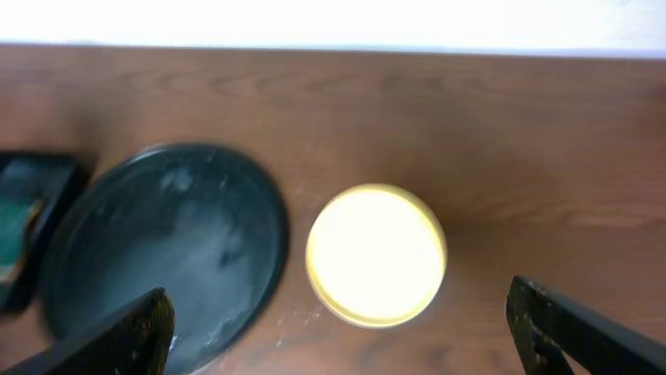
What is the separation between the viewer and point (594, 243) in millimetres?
474

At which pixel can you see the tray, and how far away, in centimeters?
(157, 250), 50.4 centimeters

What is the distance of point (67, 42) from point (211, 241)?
2.047ft

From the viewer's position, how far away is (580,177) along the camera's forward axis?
52.2cm

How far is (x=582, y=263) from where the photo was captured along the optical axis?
462mm

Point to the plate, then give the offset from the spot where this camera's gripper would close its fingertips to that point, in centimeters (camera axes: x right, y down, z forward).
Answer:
(377, 253), offset (6.7, 6.1, 38.4)

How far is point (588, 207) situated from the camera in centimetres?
49.8

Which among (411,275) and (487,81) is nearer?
(411,275)

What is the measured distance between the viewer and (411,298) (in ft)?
1.472

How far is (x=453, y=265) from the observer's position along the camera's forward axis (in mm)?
471

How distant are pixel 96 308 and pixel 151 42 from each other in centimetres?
55.0

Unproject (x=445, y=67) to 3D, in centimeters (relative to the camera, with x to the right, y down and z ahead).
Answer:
(22.2, -22.8, 64.4)

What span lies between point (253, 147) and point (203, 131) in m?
0.103

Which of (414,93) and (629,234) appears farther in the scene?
(414,93)

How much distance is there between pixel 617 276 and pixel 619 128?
262mm

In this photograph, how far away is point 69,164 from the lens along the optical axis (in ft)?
1.914

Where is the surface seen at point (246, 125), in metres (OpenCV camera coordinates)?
(-0.151, -0.109, 0.609)

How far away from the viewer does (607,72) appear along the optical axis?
617mm
